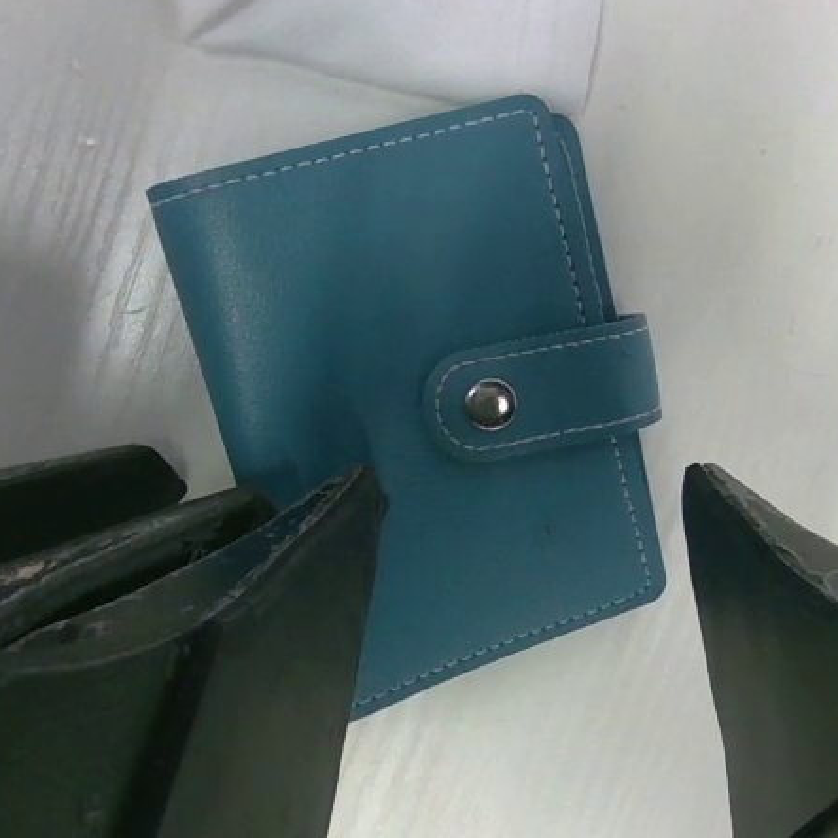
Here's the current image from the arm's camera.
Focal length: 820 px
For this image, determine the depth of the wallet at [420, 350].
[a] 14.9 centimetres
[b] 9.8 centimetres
a
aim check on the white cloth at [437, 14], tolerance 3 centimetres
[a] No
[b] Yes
a
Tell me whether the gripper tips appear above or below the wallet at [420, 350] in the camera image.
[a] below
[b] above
a
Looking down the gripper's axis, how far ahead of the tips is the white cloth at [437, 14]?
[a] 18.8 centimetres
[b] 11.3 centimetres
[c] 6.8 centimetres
c
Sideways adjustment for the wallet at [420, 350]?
Left by 2.0 centimetres
